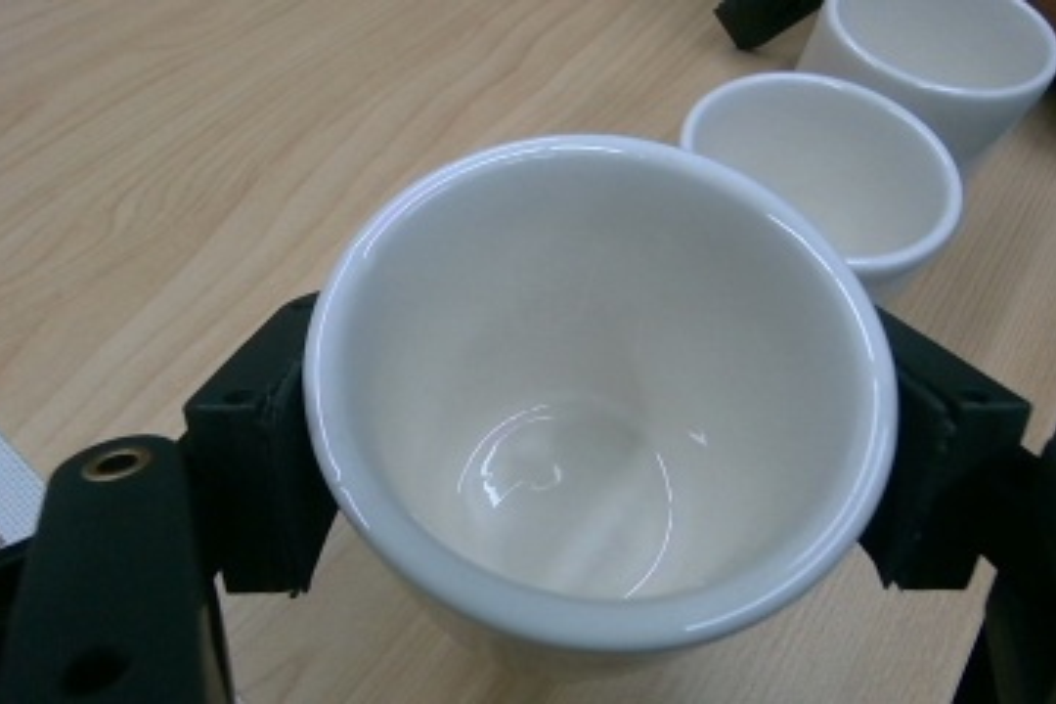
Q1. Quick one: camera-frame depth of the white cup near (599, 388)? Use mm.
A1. 124 millimetres

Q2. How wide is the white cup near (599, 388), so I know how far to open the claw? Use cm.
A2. 7.2 centimetres

